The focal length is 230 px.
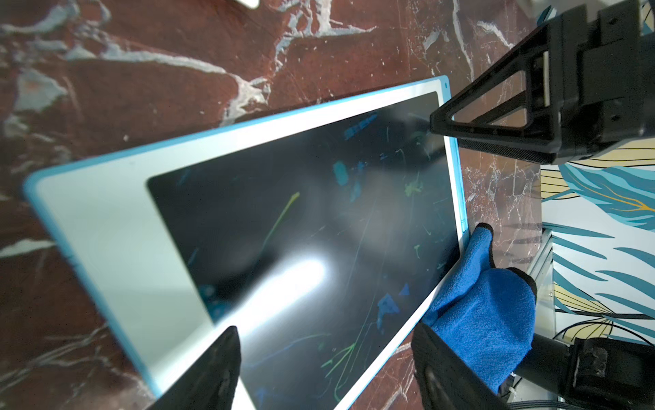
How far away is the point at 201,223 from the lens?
10.7cm

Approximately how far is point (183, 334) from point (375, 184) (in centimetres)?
14.2

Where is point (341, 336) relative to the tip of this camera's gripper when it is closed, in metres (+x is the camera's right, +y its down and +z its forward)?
(0.010, 0.036, 0.066)

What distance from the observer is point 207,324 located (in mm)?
110

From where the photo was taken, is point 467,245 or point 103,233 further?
point 467,245

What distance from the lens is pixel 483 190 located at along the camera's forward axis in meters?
0.297

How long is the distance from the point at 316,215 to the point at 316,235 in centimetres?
1.2

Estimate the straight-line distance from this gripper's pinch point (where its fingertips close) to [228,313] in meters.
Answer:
0.054

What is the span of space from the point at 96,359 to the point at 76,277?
0.102 ft

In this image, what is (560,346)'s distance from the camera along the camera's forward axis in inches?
12.26

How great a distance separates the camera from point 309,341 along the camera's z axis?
145mm

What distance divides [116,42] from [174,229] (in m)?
0.071

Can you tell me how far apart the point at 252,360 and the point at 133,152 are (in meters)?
0.110

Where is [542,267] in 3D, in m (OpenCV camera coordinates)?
(0.467, 0.129, 0.499)

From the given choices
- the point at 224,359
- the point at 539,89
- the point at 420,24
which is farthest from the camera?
the point at 420,24

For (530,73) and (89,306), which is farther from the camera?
(530,73)

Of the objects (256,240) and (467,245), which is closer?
(256,240)

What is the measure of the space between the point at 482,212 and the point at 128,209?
13.75 inches

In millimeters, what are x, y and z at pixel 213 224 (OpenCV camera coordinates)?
(-54, 9, 110)

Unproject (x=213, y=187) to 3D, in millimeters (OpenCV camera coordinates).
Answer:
(-54, -7, 109)

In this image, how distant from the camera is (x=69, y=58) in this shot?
8.1 centimetres

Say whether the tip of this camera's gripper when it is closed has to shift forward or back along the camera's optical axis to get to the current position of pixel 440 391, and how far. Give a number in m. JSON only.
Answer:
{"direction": "back", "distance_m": 0.019}

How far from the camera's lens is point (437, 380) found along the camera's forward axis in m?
0.076

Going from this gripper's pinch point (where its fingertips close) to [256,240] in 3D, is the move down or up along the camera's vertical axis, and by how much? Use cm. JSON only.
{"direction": "up", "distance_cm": 3.2}

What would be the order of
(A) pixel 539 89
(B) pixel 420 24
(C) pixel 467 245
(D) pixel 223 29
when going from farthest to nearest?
(C) pixel 467 245 > (B) pixel 420 24 > (A) pixel 539 89 > (D) pixel 223 29

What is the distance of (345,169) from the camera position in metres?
0.156

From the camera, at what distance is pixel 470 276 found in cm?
23.9
